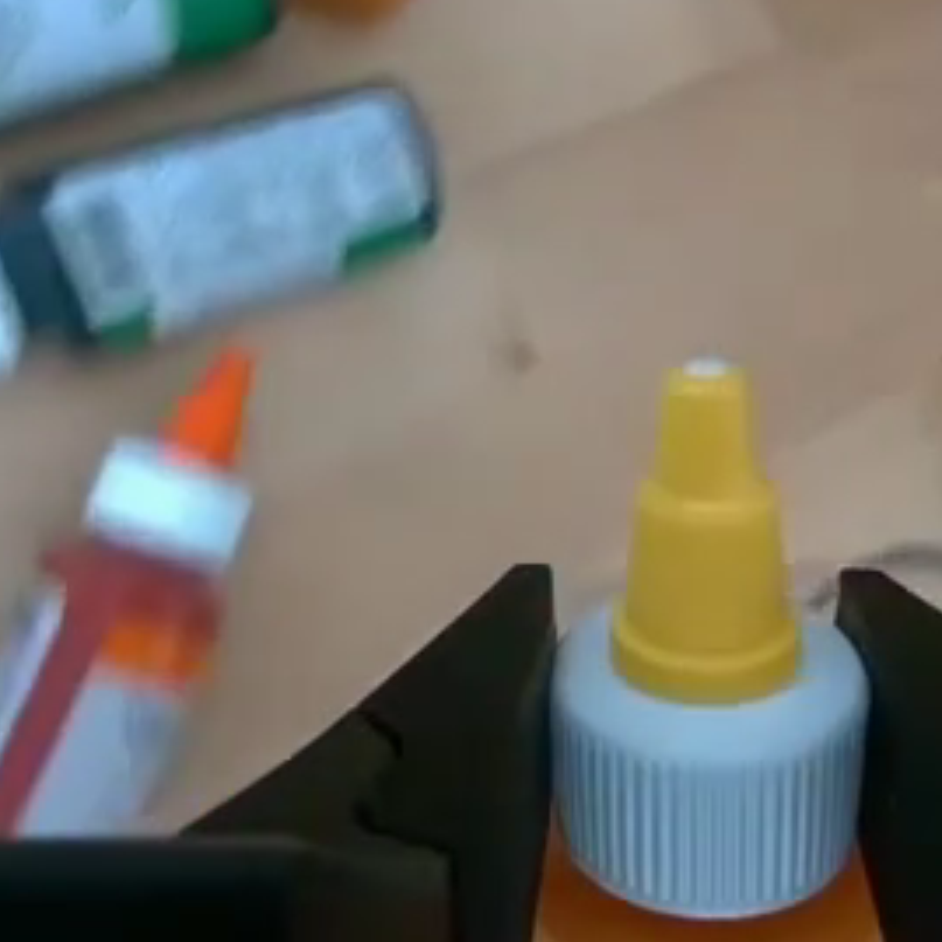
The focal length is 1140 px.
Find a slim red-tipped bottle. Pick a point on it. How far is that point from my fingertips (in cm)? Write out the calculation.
Where the fingertips would meet: pixel (686, 620), depth ~ 11.0 cm
Slim red-tipped bottle: pixel (117, 586), depth ~ 19.8 cm
Ahead = object depth - fingertip depth = 19.8 - 11.0 = 8.8 cm
Right of the fingertips ~ -9.1 cm
Down from the fingertips ~ 1.0 cm
Straight-line distance = sqrt(ahead**2 + right**2 + down**2) = sqrt(8.8**2 + (-9.1)**2 + 1.0**2) = 12.7 cm
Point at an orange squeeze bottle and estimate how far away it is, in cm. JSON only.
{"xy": [702, 726], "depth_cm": 8.3}
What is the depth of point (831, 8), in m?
0.311
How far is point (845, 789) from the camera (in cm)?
8.6
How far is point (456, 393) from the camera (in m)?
0.260
